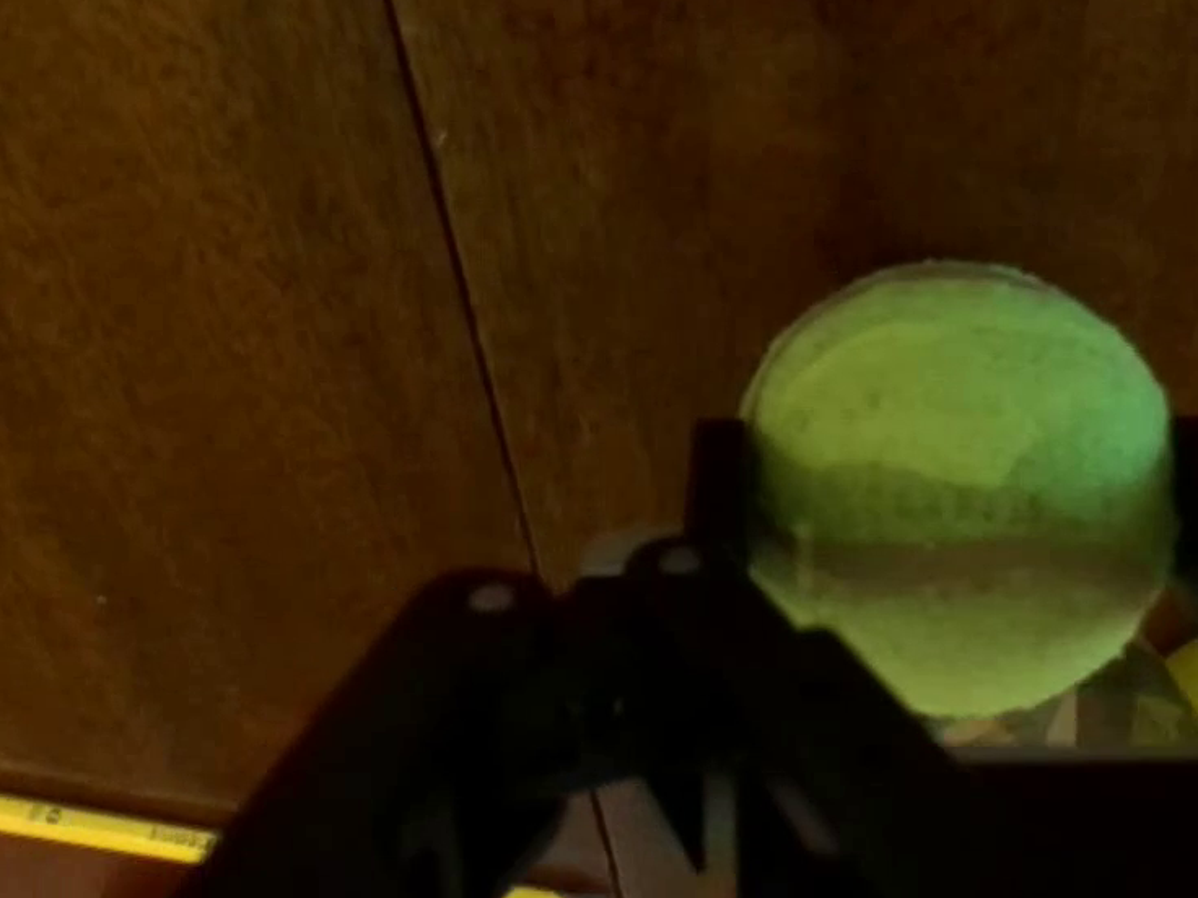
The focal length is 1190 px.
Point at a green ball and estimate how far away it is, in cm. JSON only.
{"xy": [956, 409], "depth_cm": 14.5}
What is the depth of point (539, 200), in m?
0.190
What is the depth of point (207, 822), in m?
0.270
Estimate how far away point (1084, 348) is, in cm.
15.2
